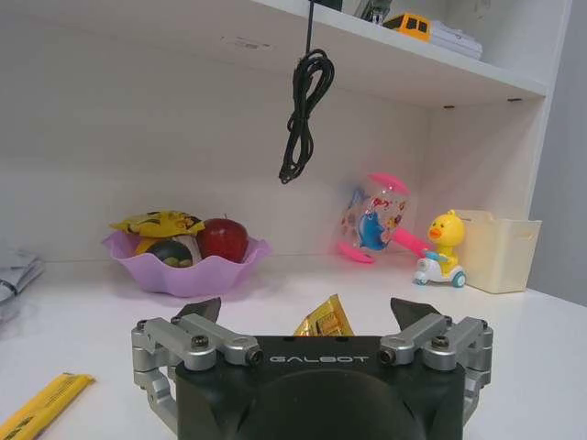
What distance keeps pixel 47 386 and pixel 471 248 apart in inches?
23.00

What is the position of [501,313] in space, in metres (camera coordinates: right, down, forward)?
(0.289, 0.122, 0.485)

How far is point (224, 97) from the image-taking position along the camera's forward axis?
0.583 m

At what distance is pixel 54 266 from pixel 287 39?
0.441m

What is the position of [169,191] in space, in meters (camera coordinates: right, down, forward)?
(-0.192, -0.052, 0.573)

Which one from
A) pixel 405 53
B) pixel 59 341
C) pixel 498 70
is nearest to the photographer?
pixel 59 341

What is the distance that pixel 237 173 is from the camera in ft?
2.026

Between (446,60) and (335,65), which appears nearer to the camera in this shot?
(446,60)

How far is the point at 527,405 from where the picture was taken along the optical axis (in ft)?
0.927

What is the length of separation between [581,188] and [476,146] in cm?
24.6

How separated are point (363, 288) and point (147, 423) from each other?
37.2 centimetres

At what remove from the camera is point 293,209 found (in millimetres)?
680

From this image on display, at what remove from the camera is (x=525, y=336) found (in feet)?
1.362

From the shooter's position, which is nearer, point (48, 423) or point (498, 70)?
point (48, 423)

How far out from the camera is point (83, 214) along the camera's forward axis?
1.723 ft

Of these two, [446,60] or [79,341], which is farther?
[446,60]

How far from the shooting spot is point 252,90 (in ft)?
1.975

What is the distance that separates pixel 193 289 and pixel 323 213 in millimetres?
353

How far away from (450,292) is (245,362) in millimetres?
514

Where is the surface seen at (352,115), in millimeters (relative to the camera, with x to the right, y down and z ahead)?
(124, -212, 698)

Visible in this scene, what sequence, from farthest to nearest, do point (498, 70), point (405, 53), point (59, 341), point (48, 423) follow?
1. point (498, 70)
2. point (405, 53)
3. point (59, 341)
4. point (48, 423)

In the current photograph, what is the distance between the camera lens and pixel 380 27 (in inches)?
16.49

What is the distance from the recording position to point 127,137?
20.94 inches
